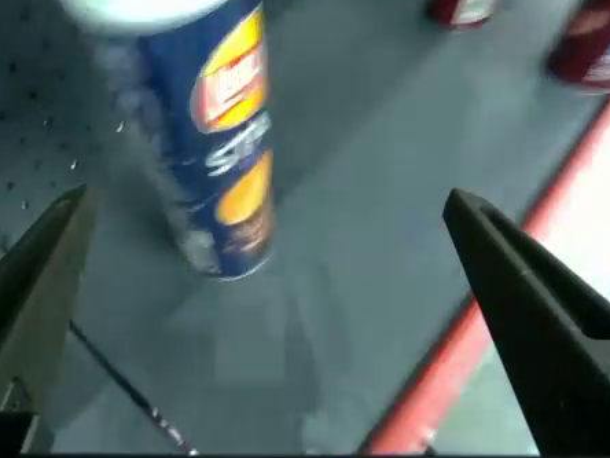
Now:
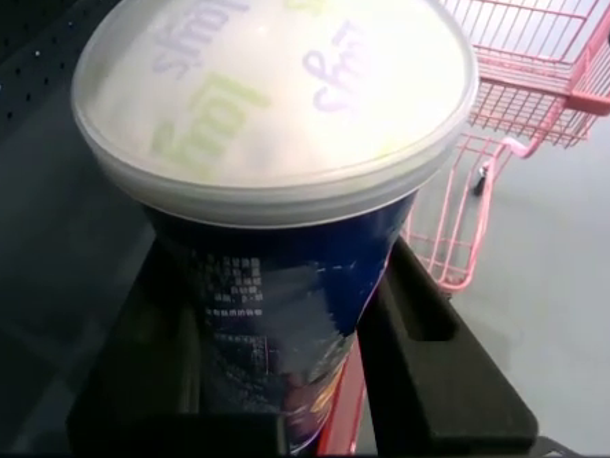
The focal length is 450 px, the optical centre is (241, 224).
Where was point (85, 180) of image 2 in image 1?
hidden
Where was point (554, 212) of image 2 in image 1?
out of view
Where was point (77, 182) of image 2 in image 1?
hidden
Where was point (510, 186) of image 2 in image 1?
out of view
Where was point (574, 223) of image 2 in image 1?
out of view
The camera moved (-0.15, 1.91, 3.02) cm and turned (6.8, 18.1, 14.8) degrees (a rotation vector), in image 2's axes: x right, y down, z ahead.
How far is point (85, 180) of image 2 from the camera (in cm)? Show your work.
Match in image 1: hidden, so can't triangulate
Depth by eye ≈ 34.1 cm
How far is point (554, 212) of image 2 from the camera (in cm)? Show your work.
Match in image 1: out of view, so can't triangulate
Depth by eye ≈ 137.5 cm
